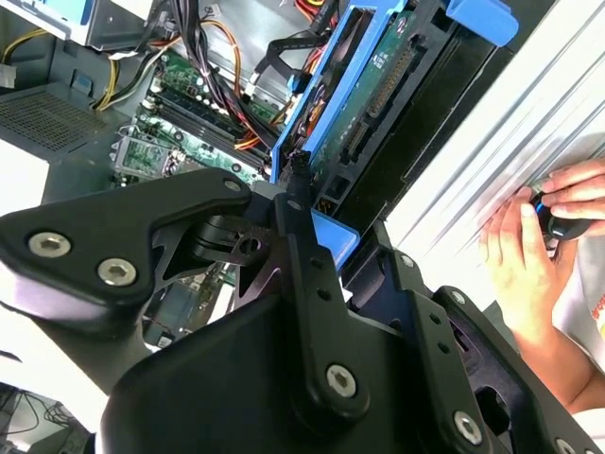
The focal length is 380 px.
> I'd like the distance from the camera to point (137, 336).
2.7 inches
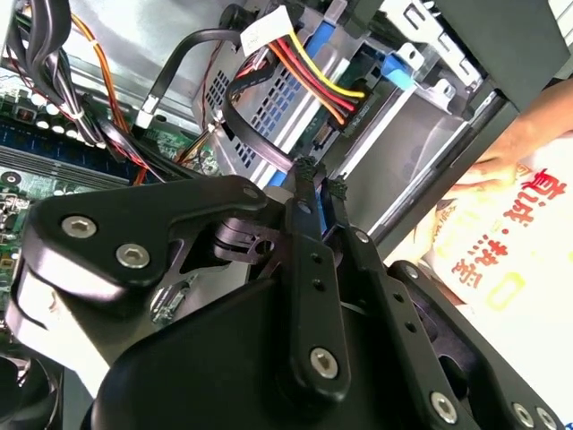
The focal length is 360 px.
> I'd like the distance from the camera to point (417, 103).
9.4 inches
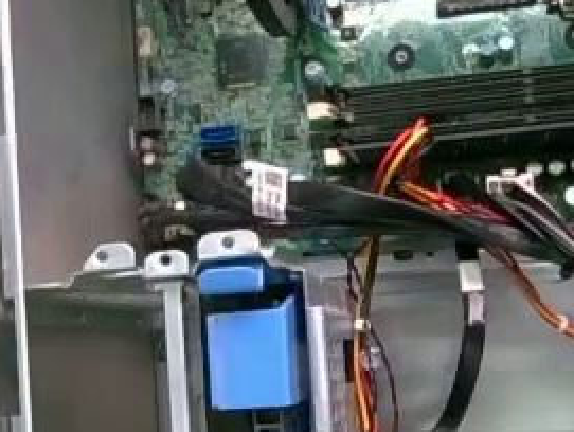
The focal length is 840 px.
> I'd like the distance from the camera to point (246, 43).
15.2 inches
